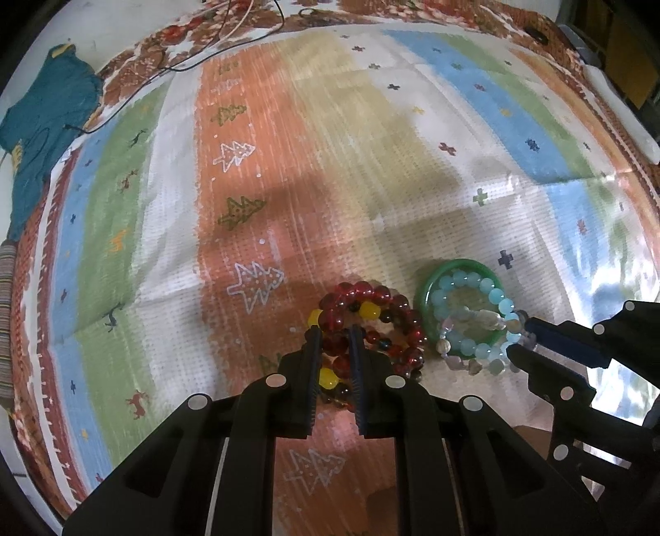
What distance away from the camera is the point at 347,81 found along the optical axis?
0.23 meters

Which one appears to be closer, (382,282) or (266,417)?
(266,417)

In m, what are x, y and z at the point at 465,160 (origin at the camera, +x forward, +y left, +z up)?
(0.194, -0.120, 0.102)

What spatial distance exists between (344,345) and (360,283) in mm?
56

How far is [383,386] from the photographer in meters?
0.07

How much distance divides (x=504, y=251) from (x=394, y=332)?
0.11m

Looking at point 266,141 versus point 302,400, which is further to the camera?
point 266,141

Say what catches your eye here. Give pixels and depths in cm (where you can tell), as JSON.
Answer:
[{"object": "red beaded bracelet", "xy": [373, 318]}, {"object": "teal cloth", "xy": [41, 124]}, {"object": "striped patterned mat", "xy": [371, 173], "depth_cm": 19.4}]

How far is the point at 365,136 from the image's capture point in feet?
0.68

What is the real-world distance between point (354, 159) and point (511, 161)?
0.548ft

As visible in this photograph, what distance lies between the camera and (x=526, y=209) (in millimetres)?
178

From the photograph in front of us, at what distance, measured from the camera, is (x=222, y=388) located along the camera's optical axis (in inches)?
5.82

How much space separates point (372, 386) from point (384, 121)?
0.23m

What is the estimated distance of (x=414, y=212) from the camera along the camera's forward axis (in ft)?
0.60

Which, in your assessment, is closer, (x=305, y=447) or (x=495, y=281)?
(x=305, y=447)

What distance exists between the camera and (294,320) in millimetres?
166

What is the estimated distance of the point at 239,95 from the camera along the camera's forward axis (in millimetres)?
233

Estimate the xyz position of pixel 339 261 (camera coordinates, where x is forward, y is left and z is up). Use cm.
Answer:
(17.7, -0.4, 0.7)
